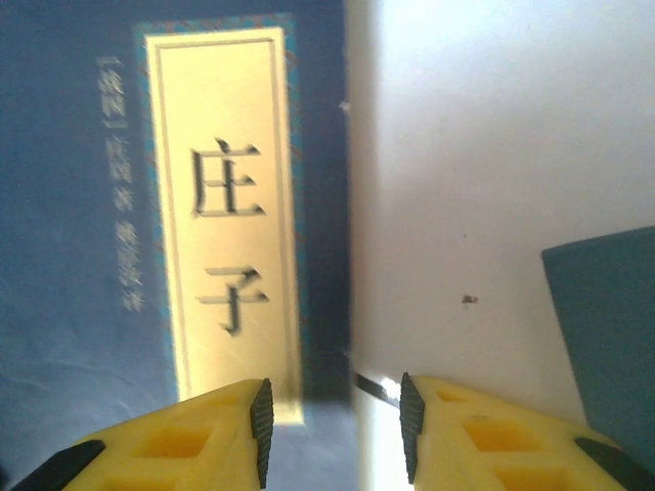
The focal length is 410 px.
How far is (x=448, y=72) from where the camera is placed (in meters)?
0.08

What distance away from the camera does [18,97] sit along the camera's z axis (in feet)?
0.32

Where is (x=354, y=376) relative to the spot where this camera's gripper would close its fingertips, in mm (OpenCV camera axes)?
(5, -1, 12)

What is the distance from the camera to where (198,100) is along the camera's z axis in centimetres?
9.4

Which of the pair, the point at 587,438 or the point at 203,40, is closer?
the point at 587,438

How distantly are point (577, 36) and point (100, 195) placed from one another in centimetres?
10.7

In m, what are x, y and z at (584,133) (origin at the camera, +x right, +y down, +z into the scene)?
(0.046, -0.021, 0.071)

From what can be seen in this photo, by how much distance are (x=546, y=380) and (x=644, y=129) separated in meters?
0.05

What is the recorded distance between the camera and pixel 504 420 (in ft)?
0.23

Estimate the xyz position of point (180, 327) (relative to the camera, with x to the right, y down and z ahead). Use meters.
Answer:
(-0.037, 0.020, 0.103)

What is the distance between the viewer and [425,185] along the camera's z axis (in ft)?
0.29

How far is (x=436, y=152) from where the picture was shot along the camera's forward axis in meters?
0.09

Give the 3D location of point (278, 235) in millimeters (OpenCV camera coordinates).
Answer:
(-12, -3, 97)

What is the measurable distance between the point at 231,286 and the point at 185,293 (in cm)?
1.2

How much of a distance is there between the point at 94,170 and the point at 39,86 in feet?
0.08

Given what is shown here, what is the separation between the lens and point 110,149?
3.82 inches

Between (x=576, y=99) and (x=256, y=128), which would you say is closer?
(x=576, y=99)

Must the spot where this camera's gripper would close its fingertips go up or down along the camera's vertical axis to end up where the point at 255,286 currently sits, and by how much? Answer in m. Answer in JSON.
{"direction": "up", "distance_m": 0.025}

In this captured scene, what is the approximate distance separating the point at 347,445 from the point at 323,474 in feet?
0.04

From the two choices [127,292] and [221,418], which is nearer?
[221,418]

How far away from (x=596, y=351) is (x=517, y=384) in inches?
0.83

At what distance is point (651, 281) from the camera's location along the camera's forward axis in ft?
0.20

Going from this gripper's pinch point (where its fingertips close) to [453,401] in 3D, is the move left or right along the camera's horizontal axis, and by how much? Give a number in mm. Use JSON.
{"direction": "right", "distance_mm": 22}

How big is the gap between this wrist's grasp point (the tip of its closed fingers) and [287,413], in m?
0.02

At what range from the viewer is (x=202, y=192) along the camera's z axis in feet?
0.32
